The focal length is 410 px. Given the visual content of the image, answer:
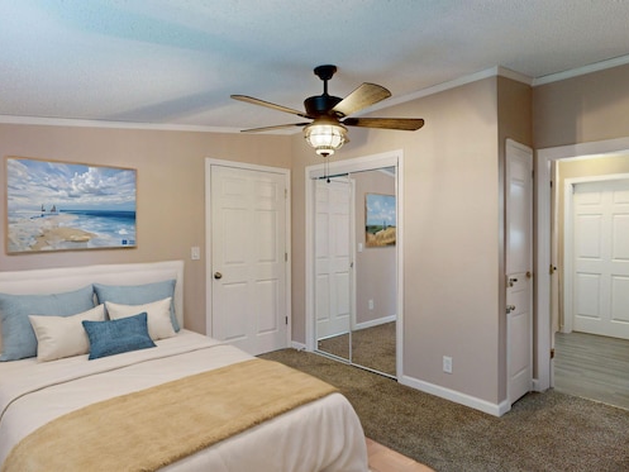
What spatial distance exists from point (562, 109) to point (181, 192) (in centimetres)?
344

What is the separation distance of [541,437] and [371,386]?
1.41 m

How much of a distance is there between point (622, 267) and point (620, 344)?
3.11ft

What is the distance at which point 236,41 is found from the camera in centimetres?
234

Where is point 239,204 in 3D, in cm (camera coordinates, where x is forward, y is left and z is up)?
(446, 79, 34)

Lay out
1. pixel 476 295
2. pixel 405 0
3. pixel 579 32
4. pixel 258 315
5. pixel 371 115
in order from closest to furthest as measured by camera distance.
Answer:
pixel 405 0 → pixel 579 32 → pixel 476 295 → pixel 371 115 → pixel 258 315

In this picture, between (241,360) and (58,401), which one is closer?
(58,401)

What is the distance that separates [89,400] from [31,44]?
1860 mm

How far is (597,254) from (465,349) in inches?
126

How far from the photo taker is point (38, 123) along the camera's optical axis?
3380 mm

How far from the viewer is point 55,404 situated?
6.96ft

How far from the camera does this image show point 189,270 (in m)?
4.14

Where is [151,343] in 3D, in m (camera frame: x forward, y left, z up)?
(3.08, 1.18, -0.78)

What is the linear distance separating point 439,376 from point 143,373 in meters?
2.25

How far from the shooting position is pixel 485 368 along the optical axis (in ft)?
10.0

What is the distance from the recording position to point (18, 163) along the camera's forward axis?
3297 millimetres

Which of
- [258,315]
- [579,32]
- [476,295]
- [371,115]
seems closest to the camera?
[579,32]

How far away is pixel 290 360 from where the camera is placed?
4.40m

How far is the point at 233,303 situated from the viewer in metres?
4.44

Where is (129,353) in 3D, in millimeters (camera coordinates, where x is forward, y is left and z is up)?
(2896, 1251, -802)

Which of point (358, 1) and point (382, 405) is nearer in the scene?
point (358, 1)

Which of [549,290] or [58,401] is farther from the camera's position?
[549,290]

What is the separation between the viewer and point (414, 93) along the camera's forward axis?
3.48 m
